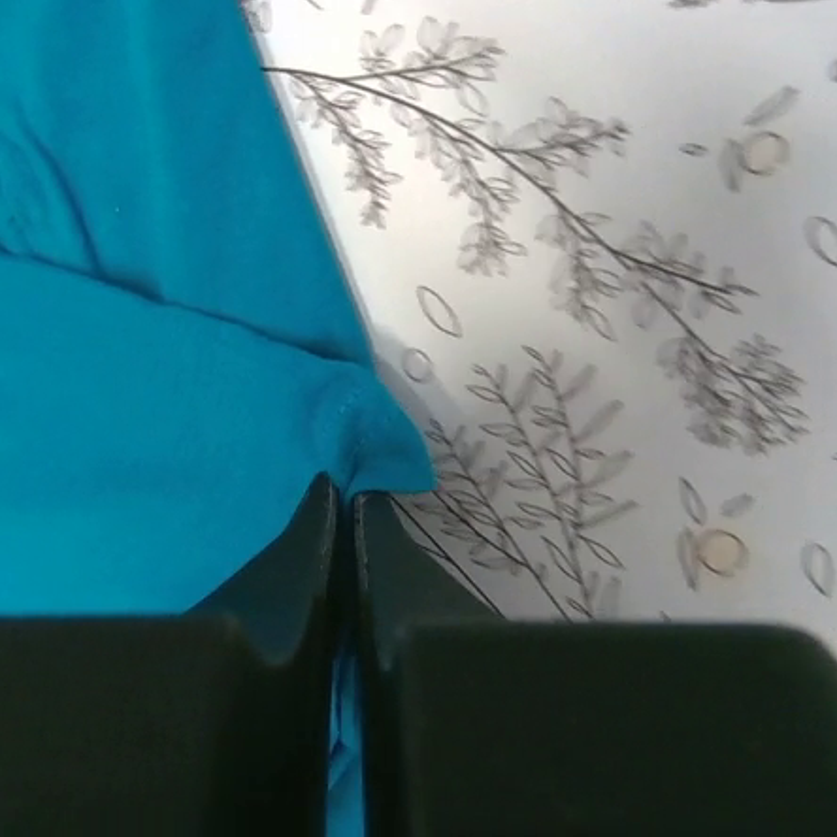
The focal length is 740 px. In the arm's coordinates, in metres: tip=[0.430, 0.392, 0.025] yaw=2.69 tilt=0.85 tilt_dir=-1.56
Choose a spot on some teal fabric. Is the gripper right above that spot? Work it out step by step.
Teal fabric: pixel (63, 370)
Where the gripper would land: (352, 486)
Offset right in the picture: about -0.077 m
Offset up in the picture: about 0.021 m
Picture right, in the arm's axes = (cos(yaw), sin(yaw)) = (cos(2.69), sin(2.69)) = (-0.900, 0.436)
Picture up, in the arm's axes = (-sin(yaw), cos(yaw)) = (-0.436, -0.900)
Move = offset right * picture right + offset up * picture up = -0.077 * (-0.900, 0.436) + 0.021 * (-0.436, -0.900) = (0.060, -0.052) m
Target = tip + move = (0.430, 0.392) + (0.060, -0.052) = (0.490, 0.340) m
Distance to move = sqrt(0.060^2 + (-0.052)^2) = 0.079 m
Lined up (within 0.02 m)? 0.079 >= 0.02, so no
